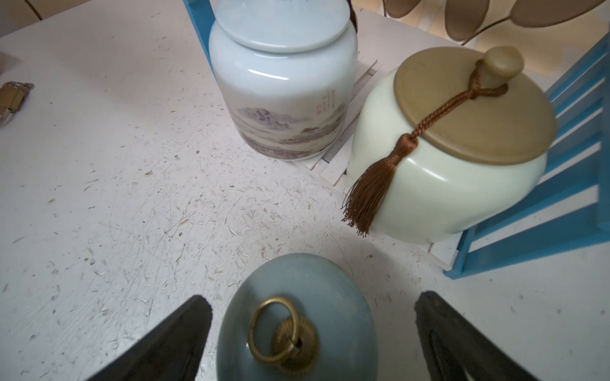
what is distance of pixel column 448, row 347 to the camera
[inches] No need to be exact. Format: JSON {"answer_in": 3}
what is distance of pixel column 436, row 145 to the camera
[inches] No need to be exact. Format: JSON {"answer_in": 5}
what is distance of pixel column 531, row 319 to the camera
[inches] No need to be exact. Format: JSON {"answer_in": 7}
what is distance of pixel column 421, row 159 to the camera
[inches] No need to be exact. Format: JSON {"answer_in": 5}
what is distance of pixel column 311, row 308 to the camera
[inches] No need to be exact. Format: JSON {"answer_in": 4}
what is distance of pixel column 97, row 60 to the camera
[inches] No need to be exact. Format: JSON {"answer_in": 13}
